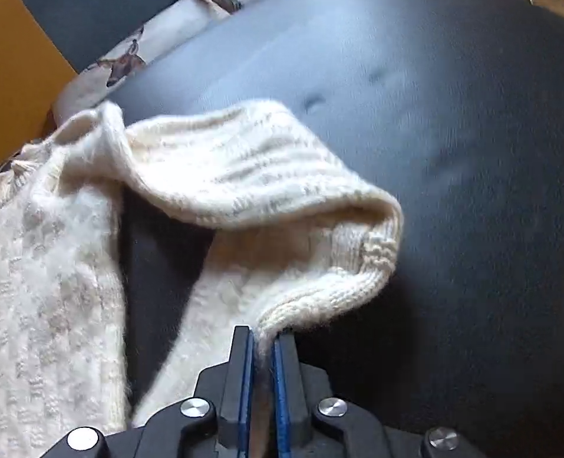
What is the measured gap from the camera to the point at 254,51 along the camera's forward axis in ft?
1.121

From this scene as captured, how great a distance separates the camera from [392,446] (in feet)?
0.225

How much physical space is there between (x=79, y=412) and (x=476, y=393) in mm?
194

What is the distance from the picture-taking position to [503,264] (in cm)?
14.0

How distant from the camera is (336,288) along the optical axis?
0.441ft

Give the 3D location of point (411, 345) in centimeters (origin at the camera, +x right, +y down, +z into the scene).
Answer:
(5.4, 4.7, 13.8)

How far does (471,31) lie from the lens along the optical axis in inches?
9.50

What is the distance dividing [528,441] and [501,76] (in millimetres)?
220

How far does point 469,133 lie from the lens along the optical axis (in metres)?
0.187

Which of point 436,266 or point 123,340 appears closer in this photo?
point 436,266

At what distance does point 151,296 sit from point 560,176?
24.3 cm

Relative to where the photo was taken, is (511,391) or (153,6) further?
(153,6)

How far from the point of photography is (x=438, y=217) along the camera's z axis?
6.56 inches

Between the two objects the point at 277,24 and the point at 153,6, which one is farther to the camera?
the point at 153,6

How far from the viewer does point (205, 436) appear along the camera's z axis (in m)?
0.072

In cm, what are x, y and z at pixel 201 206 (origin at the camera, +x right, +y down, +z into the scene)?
(-4.1, -1.2, 18.3)

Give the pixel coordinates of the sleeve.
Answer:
(269, 204)

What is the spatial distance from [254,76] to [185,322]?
0.230m
